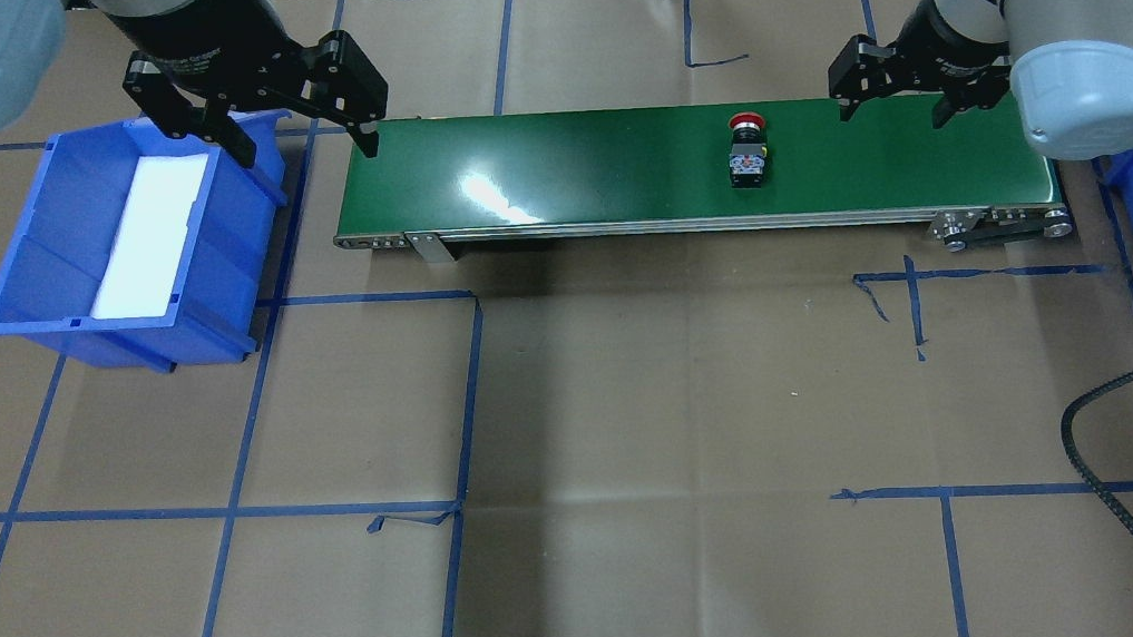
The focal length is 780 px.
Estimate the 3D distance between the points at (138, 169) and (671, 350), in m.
0.693
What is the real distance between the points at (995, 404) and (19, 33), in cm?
80.3
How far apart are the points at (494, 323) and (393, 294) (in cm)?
13.0
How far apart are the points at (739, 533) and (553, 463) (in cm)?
20.3
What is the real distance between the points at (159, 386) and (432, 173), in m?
0.385
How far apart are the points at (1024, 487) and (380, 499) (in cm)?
65.2
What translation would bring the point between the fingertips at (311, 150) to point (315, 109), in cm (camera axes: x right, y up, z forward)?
3.5, 1.4, -6.8
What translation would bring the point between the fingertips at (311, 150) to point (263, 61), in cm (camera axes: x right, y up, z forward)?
2.6, 3.1, -11.5
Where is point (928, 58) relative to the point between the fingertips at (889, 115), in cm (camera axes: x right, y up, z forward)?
-0.9, 1.0, -14.2
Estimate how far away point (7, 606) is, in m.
0.777
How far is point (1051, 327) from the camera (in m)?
0.839
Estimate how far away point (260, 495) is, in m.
0.812
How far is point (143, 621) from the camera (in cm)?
76.9
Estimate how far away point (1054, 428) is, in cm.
79.5
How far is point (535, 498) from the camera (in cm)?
79.7
